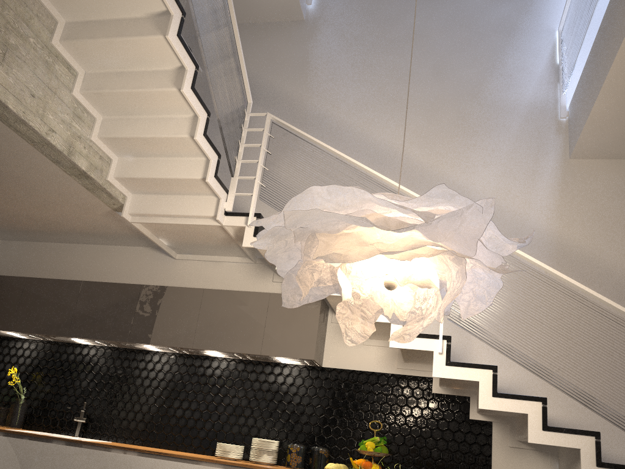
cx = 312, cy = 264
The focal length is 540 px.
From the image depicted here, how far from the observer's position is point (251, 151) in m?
5.51

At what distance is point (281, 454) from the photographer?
14.5 feet

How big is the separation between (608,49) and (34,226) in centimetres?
507

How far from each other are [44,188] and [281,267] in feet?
9.37

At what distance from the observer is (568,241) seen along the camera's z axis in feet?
14.9

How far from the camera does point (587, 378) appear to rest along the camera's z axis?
130 inches

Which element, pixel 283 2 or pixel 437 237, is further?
pixel 283 2

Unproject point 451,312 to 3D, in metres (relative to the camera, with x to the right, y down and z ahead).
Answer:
(0.93, 0.32, 3.59)

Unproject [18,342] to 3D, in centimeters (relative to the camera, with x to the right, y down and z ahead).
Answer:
(-288, 77, 528)

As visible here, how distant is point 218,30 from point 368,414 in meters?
3.14

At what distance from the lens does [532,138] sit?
16.2ft

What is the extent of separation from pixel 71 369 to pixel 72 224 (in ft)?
4.44

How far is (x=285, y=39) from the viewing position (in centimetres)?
592

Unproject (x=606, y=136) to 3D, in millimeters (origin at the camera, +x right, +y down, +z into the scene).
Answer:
(2397, -1042, 4408)

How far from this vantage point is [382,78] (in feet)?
18.0

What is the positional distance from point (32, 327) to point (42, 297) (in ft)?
0.91

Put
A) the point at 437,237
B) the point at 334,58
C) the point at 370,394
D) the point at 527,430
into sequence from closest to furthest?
the point at 437,237 < the point at 527,430 < the point at 370,394 < the point at 334,58

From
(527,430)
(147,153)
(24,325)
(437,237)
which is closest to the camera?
(437,237)

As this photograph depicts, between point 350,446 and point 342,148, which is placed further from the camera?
point 342,148

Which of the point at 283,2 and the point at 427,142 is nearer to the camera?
the point at 427,142

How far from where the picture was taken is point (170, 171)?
161 inches

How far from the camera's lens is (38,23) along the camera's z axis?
3374 mm

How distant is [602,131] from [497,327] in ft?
6.73
